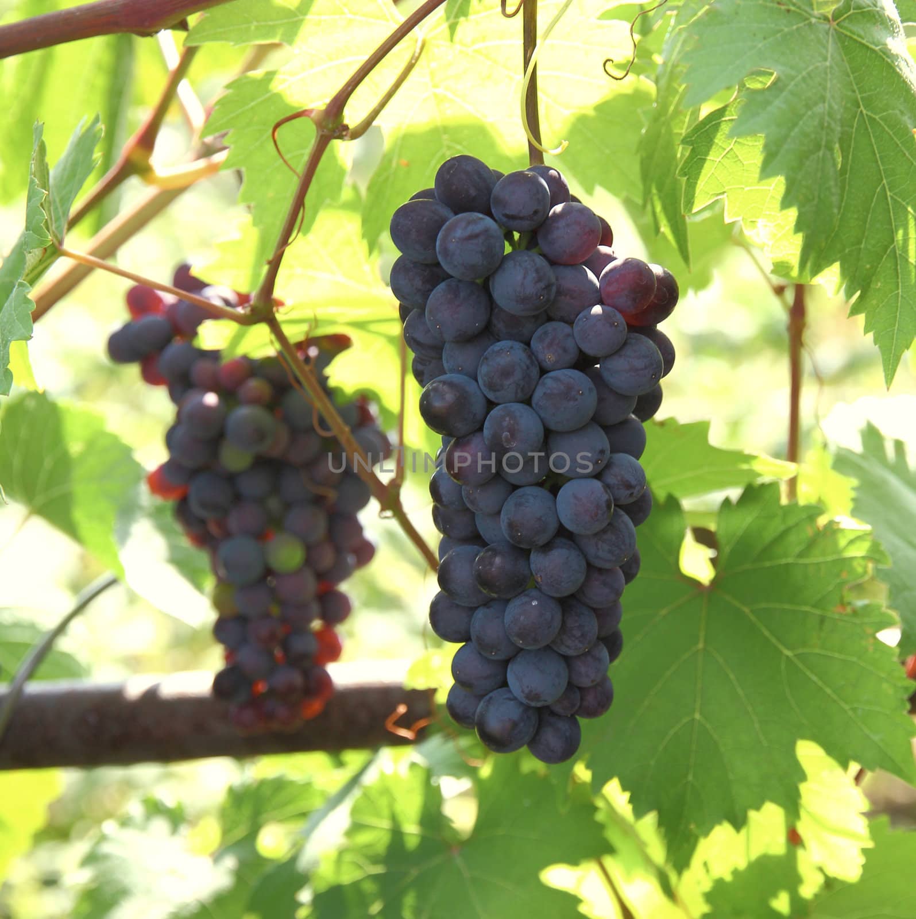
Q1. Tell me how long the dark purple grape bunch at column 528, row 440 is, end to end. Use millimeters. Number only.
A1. 170

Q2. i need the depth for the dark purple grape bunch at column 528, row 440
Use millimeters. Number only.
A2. 411

